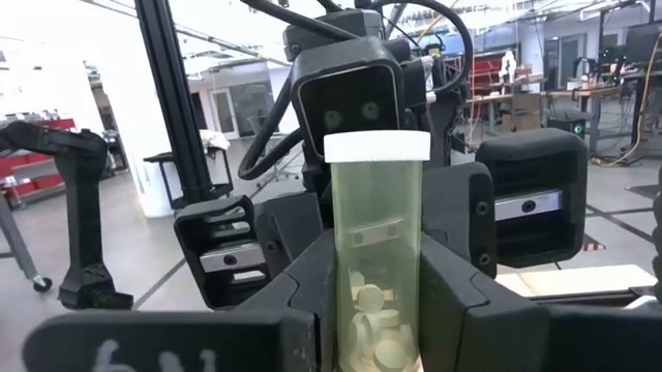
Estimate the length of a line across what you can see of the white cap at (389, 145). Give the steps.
Real size ≈ 2.6 cm
Edges: (324, 147), (429, 145)
Apparent size = √((429 - 324)² + (147 - 145)²) = 105 px
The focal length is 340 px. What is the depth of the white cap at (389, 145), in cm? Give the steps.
Depth = focal length × real size / apparent size = 340 × 2.6 / 105 = 8.4 cm
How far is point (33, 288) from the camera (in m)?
2.613
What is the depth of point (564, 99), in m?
3.677
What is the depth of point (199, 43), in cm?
422.6
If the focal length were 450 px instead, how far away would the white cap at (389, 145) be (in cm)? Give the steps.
Depth = focal length × real size / apparent size = 450 × 2.6 / 105 = 11.1 cm
